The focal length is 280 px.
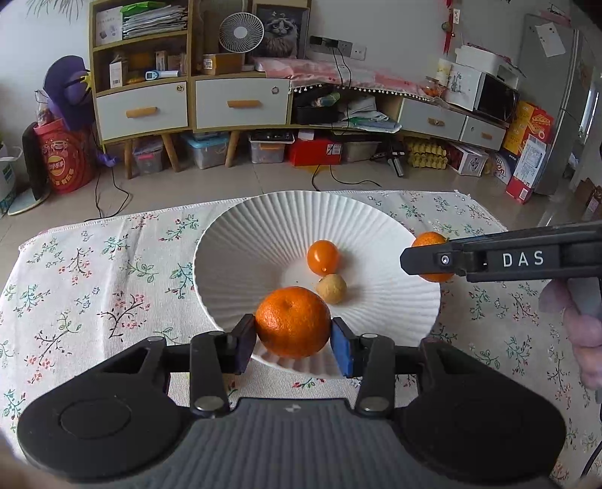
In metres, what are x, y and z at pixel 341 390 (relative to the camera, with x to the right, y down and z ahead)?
(0.036, 0.098, 0.188)

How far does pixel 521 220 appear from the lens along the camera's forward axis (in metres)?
1.19

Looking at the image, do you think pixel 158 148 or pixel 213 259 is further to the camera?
pixel 158 148

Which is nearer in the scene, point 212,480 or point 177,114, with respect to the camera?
point 212,480

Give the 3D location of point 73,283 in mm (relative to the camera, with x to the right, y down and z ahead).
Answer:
(-230, 27, 229)

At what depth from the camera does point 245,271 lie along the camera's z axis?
0.779ft

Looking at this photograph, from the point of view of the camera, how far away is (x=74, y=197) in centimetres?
89.2

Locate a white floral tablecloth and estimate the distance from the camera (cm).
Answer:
(112, 271), 24.5 cm

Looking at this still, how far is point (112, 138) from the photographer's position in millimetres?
839

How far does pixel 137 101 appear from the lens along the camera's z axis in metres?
0.79

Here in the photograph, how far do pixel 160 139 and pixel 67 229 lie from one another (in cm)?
86.8

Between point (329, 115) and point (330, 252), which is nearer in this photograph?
point (330, 252)

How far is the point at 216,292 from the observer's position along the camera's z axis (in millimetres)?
199

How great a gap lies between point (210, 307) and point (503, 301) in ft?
1.04

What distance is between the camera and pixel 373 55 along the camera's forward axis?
3.696ft

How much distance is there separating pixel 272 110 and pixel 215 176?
349 mm

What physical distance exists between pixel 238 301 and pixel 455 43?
1864 mm

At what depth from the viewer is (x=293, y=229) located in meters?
0.28
